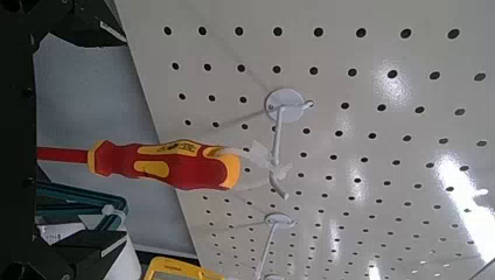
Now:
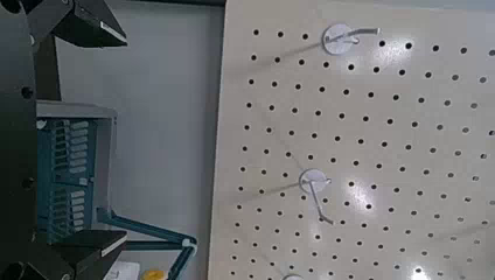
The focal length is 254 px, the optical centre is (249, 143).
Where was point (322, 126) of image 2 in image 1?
[290, 12]
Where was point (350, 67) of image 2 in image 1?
out of view
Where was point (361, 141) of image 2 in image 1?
[362, 33]
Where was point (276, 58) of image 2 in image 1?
out of view
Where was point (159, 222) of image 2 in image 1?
hidden
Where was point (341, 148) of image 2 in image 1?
[326, 49]
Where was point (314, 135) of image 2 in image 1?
[278, 31]
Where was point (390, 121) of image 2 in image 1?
out of view
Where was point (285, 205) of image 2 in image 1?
[251, 140]
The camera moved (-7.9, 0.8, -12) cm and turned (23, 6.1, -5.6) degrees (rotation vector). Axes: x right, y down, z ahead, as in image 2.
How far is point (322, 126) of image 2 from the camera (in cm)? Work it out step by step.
Same point in image 1: (290, 12)
Lens distortion: small
Without the rotation = (290, 12) rotated by (-23, -6.1, 5.6) degrees = (266, 127)
Disparity in x = 266 - 322 = -56 px
Pixels from centre = 266 - 249 = 17 px
Depth = (focal length × move right - pixels from centre × move ahead) / disparity = (254 × (-7.9) - 17 × (-12)) / (-56) = (-2006.6 - (-204)) / (-56) = -1802.6 / (-56) = 32.2 cm
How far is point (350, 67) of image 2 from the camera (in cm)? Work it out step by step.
Same point in image 1: out of view, so can't triangulate
Depth by eye ≈ 29.8 cm
